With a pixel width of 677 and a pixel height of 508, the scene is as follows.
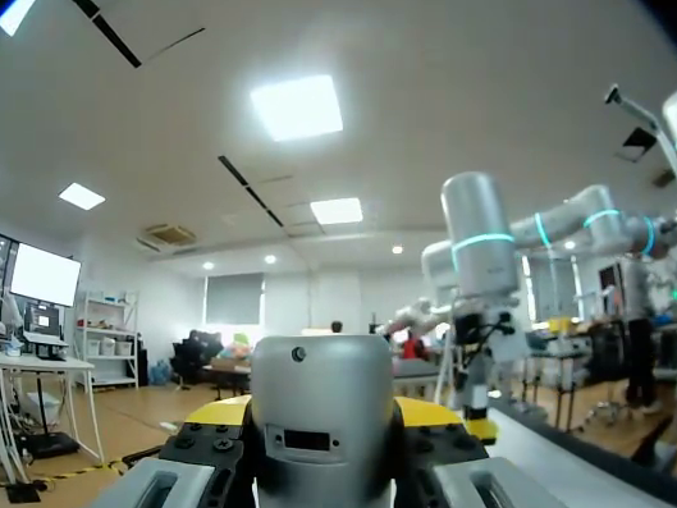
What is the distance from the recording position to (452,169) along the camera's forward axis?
268.9cm

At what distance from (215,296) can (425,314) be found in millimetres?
4697

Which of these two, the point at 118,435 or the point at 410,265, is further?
the point at 410,265

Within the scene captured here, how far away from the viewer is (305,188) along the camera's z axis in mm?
3044

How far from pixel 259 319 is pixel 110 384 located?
10.366 feet

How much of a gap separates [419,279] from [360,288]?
46.59 inches

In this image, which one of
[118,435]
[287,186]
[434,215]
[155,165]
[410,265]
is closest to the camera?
[118,435]

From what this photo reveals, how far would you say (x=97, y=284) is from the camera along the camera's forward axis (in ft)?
10.530

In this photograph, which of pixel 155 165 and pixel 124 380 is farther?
pixel 124 380

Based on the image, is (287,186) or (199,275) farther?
(199,275)

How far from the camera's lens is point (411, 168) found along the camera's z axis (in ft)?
8.923

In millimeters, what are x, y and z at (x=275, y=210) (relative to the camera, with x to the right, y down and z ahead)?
(-814, -580, 3466)

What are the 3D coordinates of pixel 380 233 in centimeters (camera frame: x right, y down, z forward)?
(65.2, -32.1, 416.2)

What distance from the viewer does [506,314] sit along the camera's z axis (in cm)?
30.0

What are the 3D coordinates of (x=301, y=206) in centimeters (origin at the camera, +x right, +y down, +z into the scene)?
(-47.0, -61.1, 342.4)

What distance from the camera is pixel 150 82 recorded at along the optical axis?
133.8 centimetres

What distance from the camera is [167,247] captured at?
4.234 meters

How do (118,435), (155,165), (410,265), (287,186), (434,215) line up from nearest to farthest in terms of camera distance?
(118,435) → (155,165) → (287,186) → (434,215) → (410,265)

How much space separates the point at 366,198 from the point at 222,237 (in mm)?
2399

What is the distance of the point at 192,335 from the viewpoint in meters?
4.712

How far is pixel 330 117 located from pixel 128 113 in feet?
5.624

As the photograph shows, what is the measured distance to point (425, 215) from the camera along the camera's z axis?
3.731 metres

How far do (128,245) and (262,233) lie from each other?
2.648m
